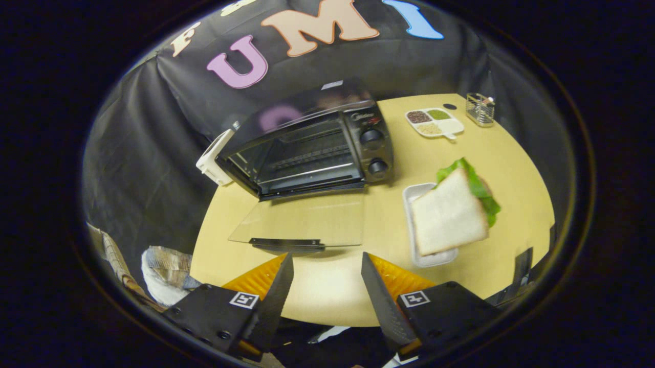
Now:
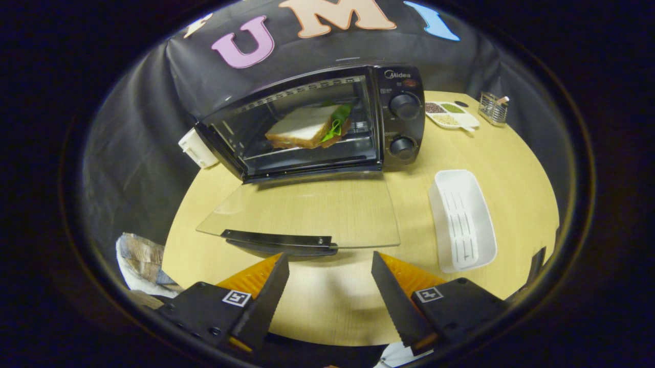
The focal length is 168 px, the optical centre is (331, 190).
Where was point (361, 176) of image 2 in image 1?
[349, 191]
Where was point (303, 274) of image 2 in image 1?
[306, 267]
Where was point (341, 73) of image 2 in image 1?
[320, 118]
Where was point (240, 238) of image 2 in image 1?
[264, 244]
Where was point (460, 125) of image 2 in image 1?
[443, 134]
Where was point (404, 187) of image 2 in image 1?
[385, 197]
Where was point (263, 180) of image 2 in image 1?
[275, 197]
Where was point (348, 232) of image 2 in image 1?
[340, 235]
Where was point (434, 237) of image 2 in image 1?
[406, 238]
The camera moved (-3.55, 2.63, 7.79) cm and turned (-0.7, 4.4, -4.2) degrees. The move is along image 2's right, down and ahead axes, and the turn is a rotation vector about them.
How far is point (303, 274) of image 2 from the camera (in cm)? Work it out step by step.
In image 1: (306, 267)
Lens distortion: too large to triangulate
Estimated depth ≈ 19.4 cm
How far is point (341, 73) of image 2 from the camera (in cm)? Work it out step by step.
In image 1: (320, 118)
Lens distortion: too large to triangulate
Estimated depth ≈ 13.9 cm
